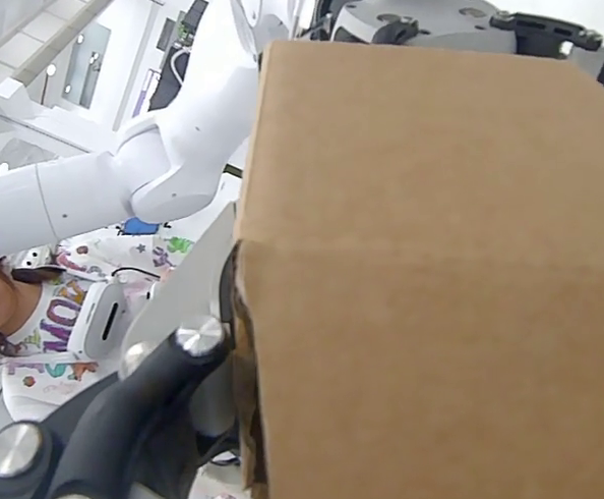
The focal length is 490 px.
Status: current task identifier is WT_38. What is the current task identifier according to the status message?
The current task identifier is WT_38.
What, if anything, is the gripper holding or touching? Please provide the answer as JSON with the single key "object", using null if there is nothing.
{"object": "cardboard box"}
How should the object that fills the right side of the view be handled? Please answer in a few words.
Grip gently to avoid crushing it.
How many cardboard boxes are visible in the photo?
There is one cardboard box visible.
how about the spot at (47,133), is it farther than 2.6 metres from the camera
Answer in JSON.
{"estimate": true}
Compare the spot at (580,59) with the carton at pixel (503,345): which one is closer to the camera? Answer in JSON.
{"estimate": "carton at pixel (503,345)"}
